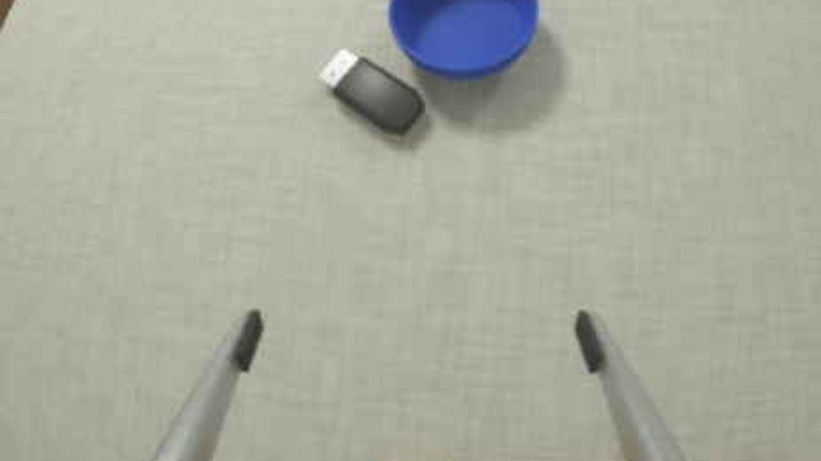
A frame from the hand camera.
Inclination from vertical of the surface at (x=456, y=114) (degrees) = 90
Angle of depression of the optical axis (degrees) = 75
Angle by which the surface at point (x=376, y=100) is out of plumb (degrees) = 90
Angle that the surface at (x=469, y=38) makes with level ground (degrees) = 0
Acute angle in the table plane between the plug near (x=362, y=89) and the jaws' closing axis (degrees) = 38
